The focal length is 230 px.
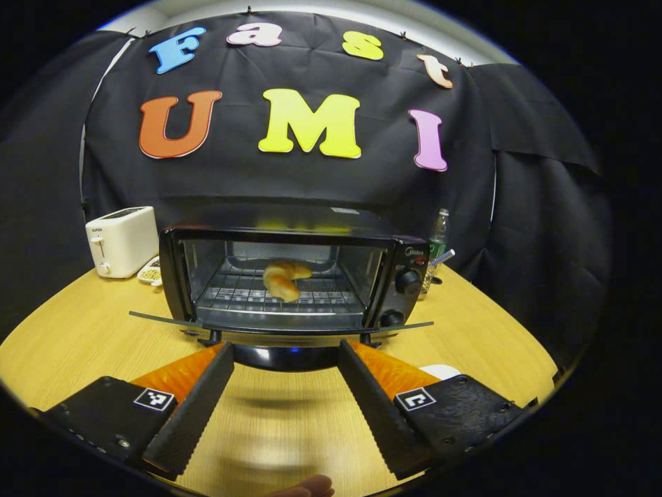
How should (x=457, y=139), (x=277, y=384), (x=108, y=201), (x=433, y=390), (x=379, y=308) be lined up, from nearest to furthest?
1. (x=433, y=390)
2. (x=277, y=384)
3. (x=379, y=308)
4. (x=108, y=201)
5. (x=457, y=139)

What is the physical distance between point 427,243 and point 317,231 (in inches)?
5.28

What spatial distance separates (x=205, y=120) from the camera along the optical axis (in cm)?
50.4

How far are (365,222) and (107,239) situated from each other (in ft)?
1.618

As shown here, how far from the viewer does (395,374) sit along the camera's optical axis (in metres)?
0.100

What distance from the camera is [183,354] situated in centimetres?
21.6

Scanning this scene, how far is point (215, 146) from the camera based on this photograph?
0.539 metres

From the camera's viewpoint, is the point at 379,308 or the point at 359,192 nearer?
the point at 379,308

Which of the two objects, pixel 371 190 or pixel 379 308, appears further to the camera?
pixel 371 190

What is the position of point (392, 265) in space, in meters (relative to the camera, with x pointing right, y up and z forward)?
(0.071, -0.022, 0.249)

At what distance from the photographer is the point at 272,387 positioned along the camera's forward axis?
0.676 feet

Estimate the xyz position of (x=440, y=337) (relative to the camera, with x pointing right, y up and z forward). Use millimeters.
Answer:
(201, -172, 332)

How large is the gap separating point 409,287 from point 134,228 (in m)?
0.552

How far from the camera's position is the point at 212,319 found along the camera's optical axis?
24.6 centimetres

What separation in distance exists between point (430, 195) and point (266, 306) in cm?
72.5

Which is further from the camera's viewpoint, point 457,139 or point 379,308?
point 457,139

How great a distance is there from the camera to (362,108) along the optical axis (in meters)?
0.625

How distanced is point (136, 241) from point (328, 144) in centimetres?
62.0

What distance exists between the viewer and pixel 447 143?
70.5 cm

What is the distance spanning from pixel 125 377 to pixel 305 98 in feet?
2.912

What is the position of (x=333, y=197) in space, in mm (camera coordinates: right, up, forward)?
(10, 176, 670)

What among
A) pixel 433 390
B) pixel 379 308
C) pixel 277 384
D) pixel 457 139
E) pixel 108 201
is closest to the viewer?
pixel 433 390

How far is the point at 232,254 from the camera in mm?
404
